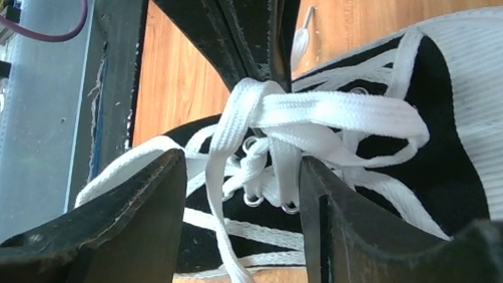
<question>distance gripper fingertips→the shoe @ <502, 114>?</question>
<answer>8 cm</answer>
